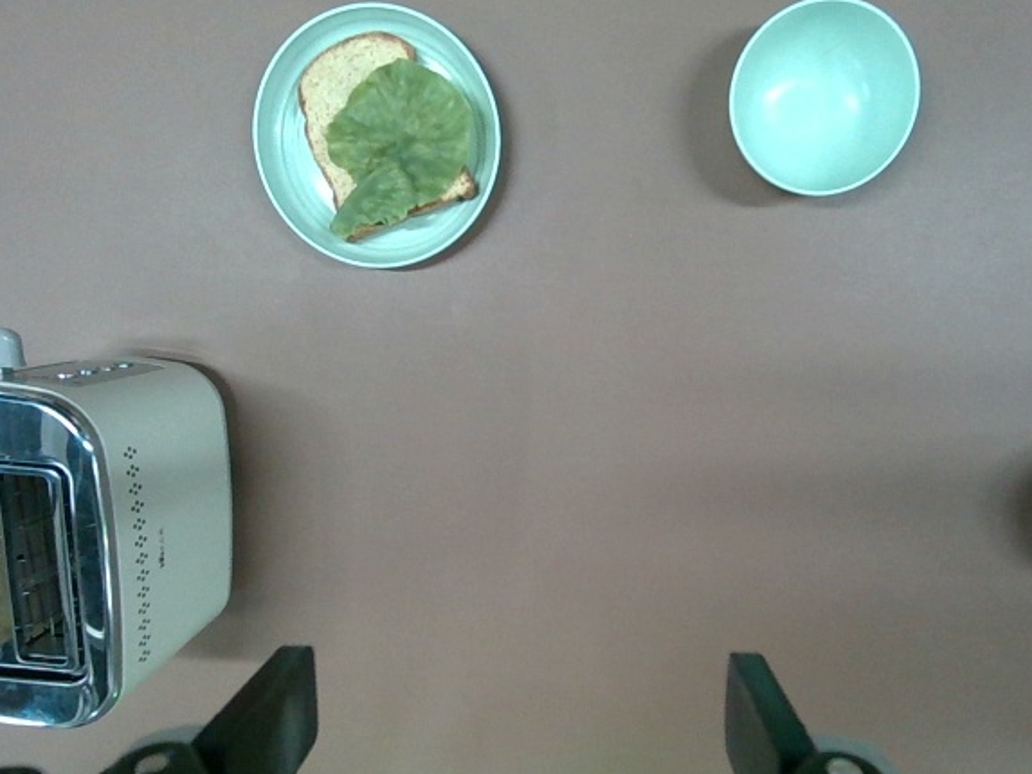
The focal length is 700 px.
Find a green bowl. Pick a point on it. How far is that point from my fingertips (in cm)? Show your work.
Where the fingertips would meet: at (522, 690), depth ≈ 16.4 cm
Green bowl: at (825, 78), depth ≈ 53.7 cm
Forward = object depth − fingertip depth = 53.7 − 16.4 = 37.3 cm
Right of the fingertips ≈ 21.2 cm
Down from the fingertips ≈ -33.3 cm
Distance = √(forward² + right² + down²) = √(37.3² + 21.2² + (-33.3)²) = 54.3 cm
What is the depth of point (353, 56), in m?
0.542
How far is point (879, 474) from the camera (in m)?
0.607
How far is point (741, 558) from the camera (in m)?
0.630
